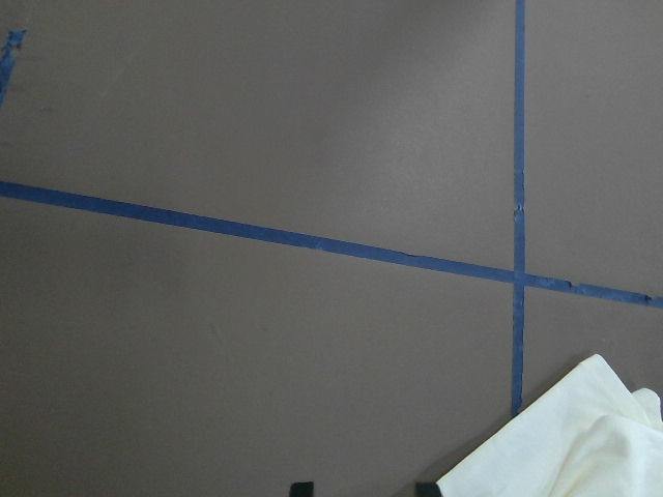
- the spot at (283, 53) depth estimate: 383 mm.
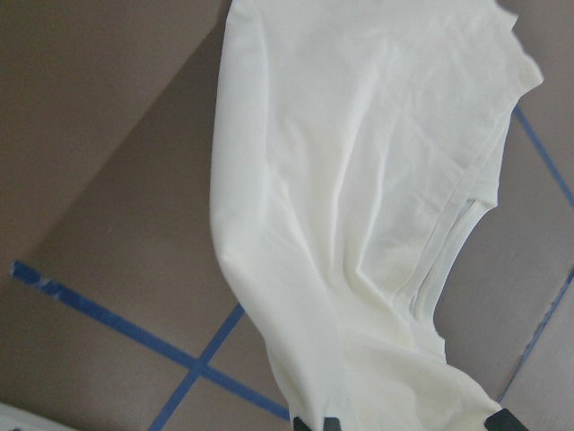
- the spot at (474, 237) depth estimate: 482 mm.
